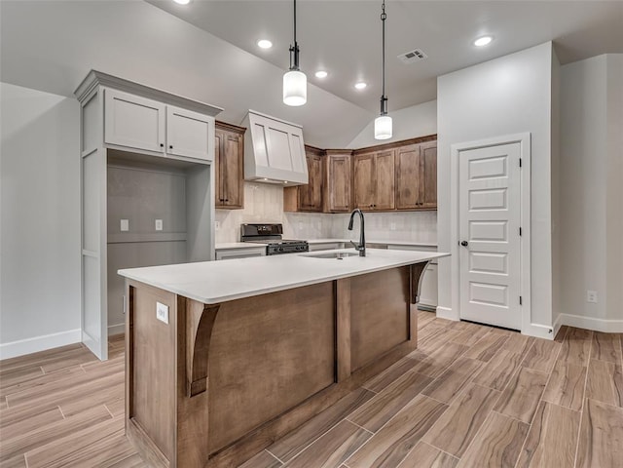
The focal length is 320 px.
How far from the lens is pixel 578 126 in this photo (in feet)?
11.8

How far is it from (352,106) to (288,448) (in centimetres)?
461

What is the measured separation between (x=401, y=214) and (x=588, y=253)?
2337 millimetres

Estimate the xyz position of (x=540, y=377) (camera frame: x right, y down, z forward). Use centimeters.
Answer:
(174, 109, 245)

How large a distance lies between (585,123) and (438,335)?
9.40 feet

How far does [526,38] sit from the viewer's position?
3.18 metres

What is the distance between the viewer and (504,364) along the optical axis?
270 centimetres

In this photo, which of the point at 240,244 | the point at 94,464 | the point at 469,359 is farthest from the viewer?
the point at 240,244

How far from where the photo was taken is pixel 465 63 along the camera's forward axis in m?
3.68

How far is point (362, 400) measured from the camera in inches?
84.3

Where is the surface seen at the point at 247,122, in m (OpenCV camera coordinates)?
(-0.85, -1.48, 4.27)

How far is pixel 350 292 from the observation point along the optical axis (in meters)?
2.25

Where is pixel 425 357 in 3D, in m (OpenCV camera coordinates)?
(1.01, 1.08, 2.84)

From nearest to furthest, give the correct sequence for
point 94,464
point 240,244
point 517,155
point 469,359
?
1. point 94,464
2. point 469,359
3. point 517,155
4. point 240,244

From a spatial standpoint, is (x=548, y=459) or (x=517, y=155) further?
(x=517, y=155)

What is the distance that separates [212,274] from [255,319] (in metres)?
0.32

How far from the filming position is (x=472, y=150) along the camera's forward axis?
145 inches

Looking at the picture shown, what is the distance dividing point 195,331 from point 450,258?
3384mm

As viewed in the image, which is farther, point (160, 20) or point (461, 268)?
point (461, 268)

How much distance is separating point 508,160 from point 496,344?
1.91 metres

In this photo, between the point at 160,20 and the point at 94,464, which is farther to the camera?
the point at 160,20

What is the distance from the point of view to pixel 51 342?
3.04 m

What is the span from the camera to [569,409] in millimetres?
2023
